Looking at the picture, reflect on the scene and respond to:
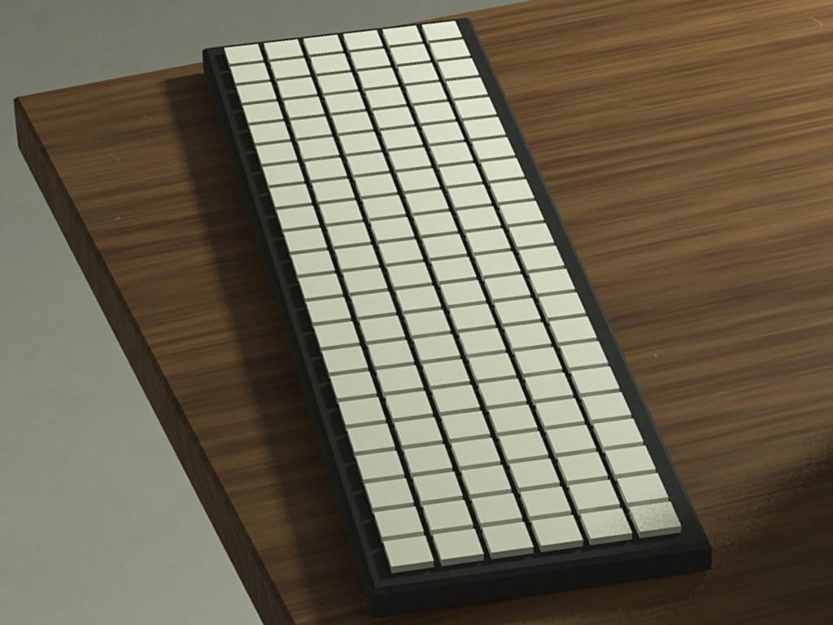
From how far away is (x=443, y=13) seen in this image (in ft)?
10.932

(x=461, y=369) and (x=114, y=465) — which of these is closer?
(x=461, y=369)

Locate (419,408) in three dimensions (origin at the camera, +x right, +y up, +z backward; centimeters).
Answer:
(0.1, -3.8, -136.3)

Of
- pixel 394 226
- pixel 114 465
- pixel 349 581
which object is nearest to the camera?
pixel 349 581

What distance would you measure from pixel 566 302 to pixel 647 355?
0.131 ft

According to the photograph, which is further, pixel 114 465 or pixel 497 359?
pixel 114 465

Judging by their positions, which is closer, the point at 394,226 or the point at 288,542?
the point at 288,542

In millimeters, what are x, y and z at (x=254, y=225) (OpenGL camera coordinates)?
(-71, 38, -1502)

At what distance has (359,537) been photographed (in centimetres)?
129.7

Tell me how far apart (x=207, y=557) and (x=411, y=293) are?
3.922 ft

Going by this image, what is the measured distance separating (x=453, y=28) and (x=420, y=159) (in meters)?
0.123

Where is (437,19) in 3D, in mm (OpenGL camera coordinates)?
(10, 143, -1675)

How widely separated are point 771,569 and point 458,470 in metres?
0.128

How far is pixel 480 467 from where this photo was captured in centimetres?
133.1

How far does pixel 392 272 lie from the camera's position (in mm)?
1449

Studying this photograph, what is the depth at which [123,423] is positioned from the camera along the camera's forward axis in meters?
2.757

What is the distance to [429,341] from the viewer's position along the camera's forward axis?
1404 mm

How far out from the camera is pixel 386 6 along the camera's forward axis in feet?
10.983

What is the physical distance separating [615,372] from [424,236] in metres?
0.130

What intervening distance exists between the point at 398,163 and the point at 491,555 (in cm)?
29.0

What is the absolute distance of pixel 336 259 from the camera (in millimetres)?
1464

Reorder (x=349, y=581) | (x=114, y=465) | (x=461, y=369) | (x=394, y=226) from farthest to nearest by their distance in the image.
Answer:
(x=114, y=465)
(x=394, y=226)
(x=461, y=369)
(x=349, y=581)

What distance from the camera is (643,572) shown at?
128.9cm
